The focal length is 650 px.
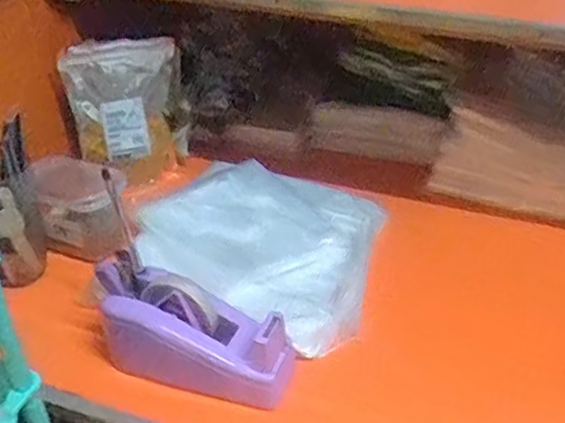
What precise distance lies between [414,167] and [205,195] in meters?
0.32

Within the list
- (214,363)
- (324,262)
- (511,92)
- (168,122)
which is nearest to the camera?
(214,363)

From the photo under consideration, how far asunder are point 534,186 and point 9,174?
0.68 metres

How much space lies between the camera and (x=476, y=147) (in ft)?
2.94

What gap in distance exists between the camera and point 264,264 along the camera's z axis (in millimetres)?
806

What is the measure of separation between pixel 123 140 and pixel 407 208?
1.389 feet

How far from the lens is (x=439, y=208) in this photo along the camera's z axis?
94.0cm

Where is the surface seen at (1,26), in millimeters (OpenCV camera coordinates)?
(-389, -256, 907)

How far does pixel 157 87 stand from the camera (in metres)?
0.95

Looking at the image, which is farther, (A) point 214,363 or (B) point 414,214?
(B) point 414,214

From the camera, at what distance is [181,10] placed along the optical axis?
0.87 m

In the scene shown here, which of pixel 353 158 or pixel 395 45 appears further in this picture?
pixel 353 158

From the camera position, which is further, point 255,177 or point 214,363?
point 255,177

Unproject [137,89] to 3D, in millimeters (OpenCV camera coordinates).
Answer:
(-210, -177, 944)

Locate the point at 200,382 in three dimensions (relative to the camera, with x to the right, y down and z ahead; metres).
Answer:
(-0.086, 0.178, 0.682)

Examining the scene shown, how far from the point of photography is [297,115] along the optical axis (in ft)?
3.35

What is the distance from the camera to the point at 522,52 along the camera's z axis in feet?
2.48

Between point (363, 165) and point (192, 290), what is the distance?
451mm

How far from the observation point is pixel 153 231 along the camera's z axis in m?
0.85

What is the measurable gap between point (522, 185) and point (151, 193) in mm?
536

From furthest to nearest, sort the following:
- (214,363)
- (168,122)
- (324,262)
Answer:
(168,122), (324,262), (214,363)

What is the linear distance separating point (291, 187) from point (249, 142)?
0.633ft

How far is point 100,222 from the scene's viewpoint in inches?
32.50
